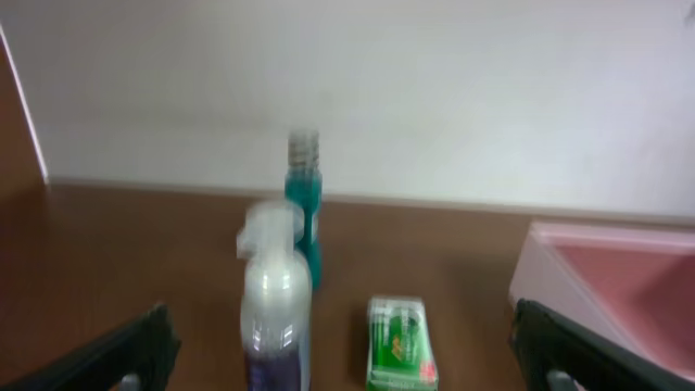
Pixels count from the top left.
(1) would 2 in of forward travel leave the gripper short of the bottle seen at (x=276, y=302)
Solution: Yes.
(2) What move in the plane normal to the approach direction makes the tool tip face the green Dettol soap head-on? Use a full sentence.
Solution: Getting the TCP in line with the green Dettol soap takes 1.7 in right and 6.9 in down.
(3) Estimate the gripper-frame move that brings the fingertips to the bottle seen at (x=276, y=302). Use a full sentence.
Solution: Measured from the fingertips in the end effector's frame, the bottle seen at (x=276, y=302) lies 1.6 in left, 2.9 in down and 3.4 in forward.
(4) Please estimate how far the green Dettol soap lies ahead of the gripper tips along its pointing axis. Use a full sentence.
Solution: The gripper's remaining advance to be level with the green Dettol soap is 4.8 in.
